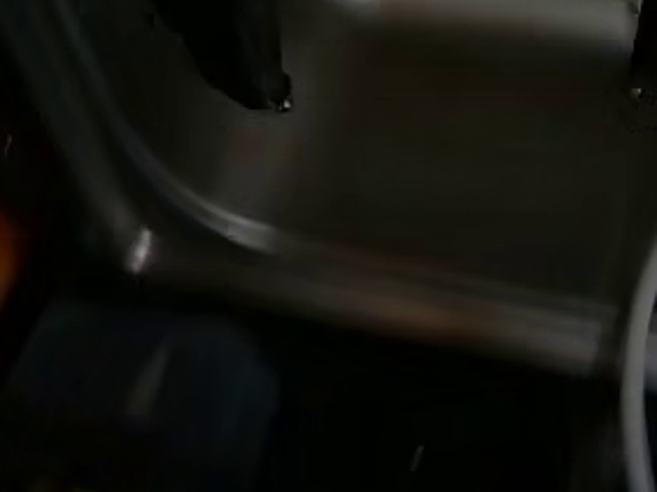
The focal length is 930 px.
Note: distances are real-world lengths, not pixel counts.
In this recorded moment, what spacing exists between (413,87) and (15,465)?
0.956ft

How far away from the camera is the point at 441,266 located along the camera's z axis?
477 millimetres

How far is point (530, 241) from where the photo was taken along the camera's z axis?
47.9 cm

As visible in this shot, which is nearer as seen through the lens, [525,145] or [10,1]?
[10,1]

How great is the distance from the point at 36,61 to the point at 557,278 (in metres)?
0.268

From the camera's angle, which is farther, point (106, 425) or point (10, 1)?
point (106, 425)

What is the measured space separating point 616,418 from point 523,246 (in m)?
0.098

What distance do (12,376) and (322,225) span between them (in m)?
0.185

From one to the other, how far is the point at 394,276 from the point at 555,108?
137 mm

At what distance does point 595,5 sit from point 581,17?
0.010 m

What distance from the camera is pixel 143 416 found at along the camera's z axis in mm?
484

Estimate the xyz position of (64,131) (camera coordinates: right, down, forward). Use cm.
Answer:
(-11.8, -5.1, 41.7)

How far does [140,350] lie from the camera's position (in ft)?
1.661

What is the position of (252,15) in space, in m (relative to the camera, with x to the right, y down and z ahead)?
(-0.008, -0.023, 0.091)

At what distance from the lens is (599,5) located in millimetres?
517

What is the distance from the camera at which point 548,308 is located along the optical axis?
0.463 metres

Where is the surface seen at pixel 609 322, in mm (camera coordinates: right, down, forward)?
(139, 39, 456)

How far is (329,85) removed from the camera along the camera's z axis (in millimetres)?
515

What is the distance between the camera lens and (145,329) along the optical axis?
513 millimetres

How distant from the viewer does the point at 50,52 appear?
380 millimetres

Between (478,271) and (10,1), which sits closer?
(10,1)
